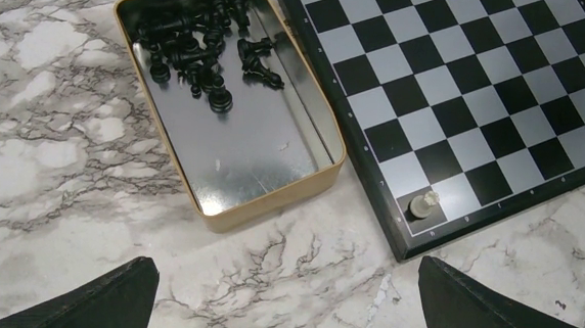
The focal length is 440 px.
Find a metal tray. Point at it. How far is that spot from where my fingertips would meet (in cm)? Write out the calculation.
Where the fingertips would meet: at (286, 266), depth ~ 14.9 cm
Metal tray: at (257, 154), depth ~ 36.2 cm
Ahead = object depth - fingertip depth = 36.2 - 14.9 = 21.3 cm
Right of the fingertips ~ -3.4 cm
Down from the fingertips ~ -6.5 cm
Distance = sqrt(ahead**2 + right**2 + down**2) = sqrt(21.3**2 + (-3.4)**2 + (-6.5)**2) = 22.5 cm
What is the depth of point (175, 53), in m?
0.366
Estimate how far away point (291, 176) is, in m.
0.360
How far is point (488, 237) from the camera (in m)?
0.367
